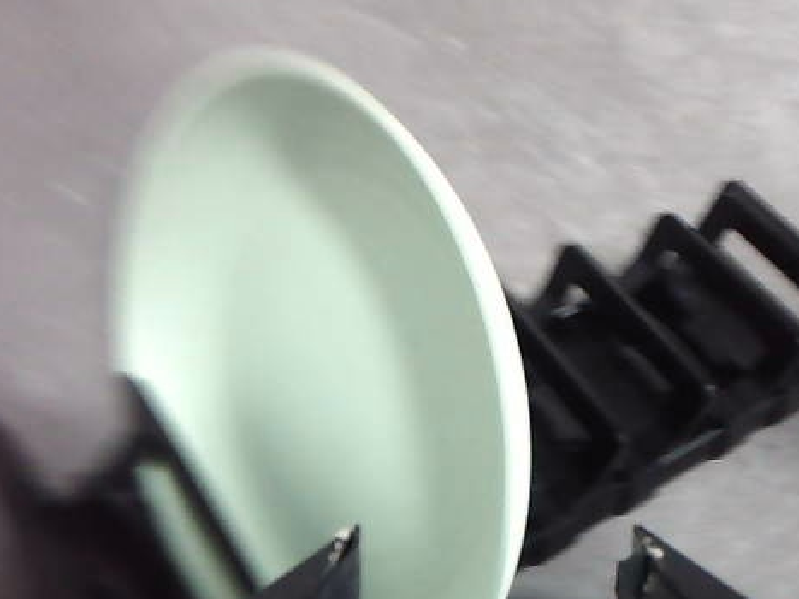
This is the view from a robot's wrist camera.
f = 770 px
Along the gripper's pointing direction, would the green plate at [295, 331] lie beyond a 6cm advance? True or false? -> True
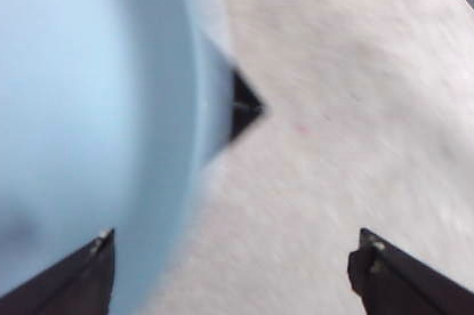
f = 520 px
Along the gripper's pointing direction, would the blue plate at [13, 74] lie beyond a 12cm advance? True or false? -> False
